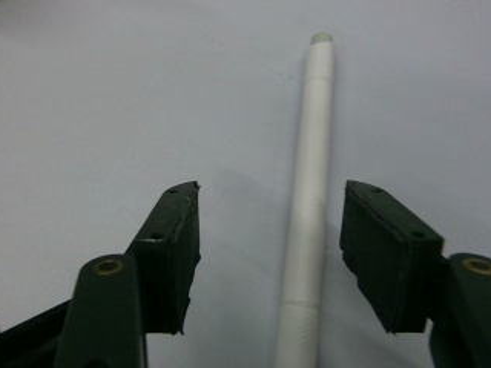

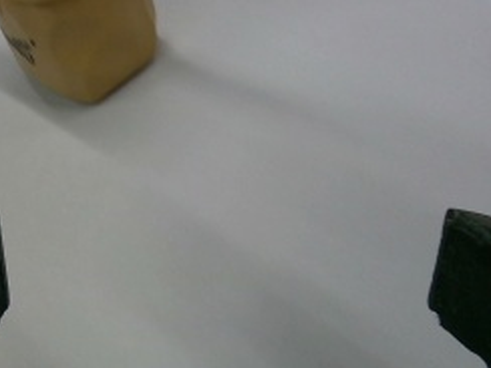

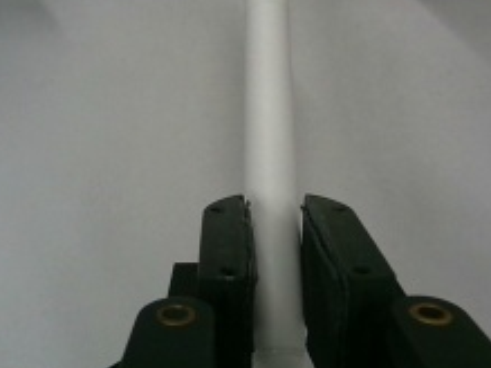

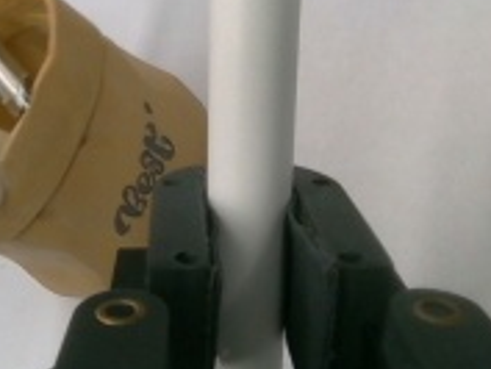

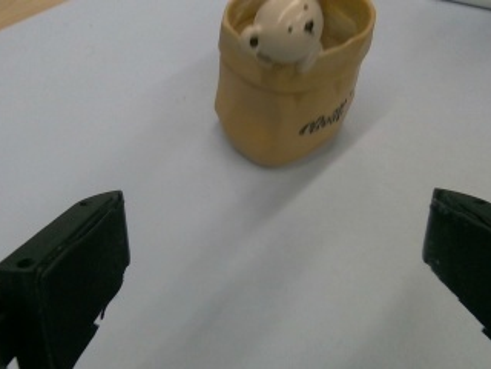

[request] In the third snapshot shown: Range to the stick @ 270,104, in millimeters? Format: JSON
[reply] {"answer_mm": 100}
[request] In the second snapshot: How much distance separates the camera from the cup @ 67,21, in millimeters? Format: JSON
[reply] {"answer_mm": 172}
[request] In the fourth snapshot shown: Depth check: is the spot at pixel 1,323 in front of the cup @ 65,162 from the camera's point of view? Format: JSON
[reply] {"answer": false}
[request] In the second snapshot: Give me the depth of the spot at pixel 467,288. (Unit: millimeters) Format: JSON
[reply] {"answer_mm": 88}
